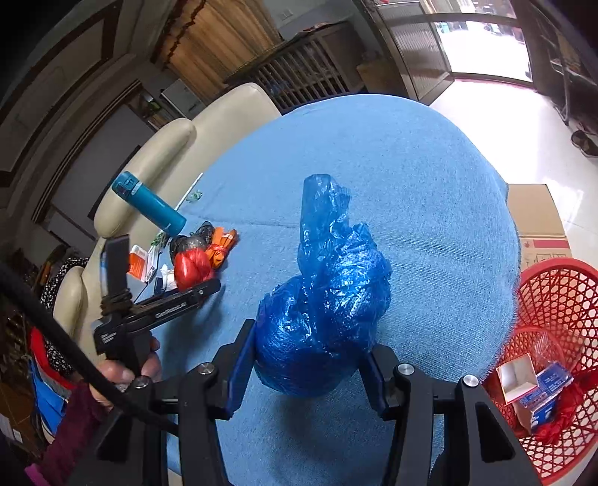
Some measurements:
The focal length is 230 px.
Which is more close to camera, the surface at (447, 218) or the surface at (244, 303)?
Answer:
the surface at (447, 218)
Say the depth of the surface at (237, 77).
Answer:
about 1.83 m
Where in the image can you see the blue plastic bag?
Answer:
(325, 299)
